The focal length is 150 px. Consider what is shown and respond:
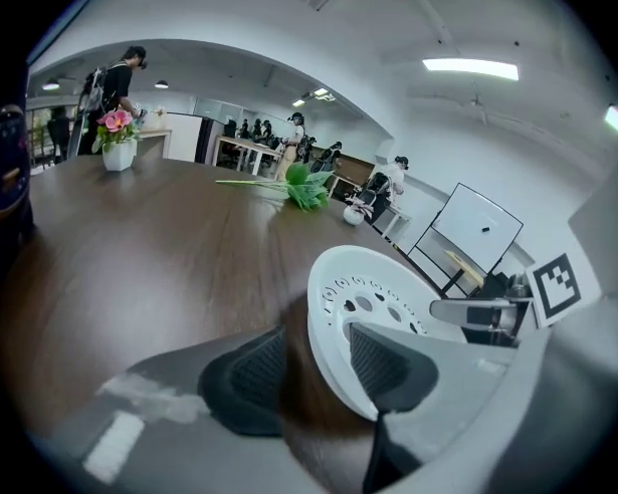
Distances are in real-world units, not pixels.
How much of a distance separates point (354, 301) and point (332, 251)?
0.07 metres

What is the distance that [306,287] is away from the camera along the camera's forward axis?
0.17m

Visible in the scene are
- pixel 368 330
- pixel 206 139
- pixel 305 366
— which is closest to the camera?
pixel 368 330

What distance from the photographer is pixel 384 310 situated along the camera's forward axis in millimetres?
174

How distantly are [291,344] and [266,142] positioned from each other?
449.6 cm

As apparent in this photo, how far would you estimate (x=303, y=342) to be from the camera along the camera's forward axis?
116mm

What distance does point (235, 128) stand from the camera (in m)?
2.88

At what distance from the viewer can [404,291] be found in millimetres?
200

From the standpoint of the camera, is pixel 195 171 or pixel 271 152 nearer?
pixel 195 171

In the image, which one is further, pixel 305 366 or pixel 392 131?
pixel 392 131

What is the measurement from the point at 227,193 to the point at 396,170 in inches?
101.74

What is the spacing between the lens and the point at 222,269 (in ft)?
0.47

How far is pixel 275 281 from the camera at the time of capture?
6.32 inches

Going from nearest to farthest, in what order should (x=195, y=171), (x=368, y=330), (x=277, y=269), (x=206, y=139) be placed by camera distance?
(x=368, y=330) → (x=277, y=269) → (x=195, y=171) → (x=206, y=139)

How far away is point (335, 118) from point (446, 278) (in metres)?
5.13

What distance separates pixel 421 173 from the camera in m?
2.34

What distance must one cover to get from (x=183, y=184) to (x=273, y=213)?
8.11 inches

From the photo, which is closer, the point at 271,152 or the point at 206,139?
the point at 206,139

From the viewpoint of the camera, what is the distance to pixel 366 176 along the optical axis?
3.50 metres

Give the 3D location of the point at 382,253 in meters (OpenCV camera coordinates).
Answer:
(0.183, 0.016, 0.356)

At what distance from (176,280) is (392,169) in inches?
108.12

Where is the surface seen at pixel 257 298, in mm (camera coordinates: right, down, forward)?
(-48, 48, 135)

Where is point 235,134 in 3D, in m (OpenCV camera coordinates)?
(-1.817, -2.767, 3.049)
